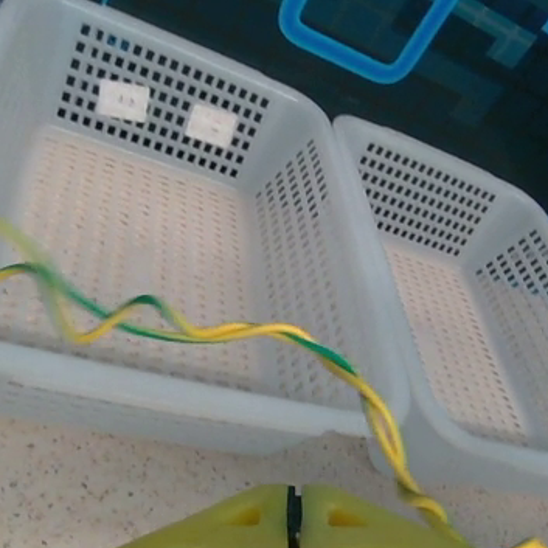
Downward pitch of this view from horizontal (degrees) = 37
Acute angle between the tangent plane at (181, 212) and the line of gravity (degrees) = 90
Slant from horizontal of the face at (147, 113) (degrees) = 75
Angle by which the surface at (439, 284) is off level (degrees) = 1
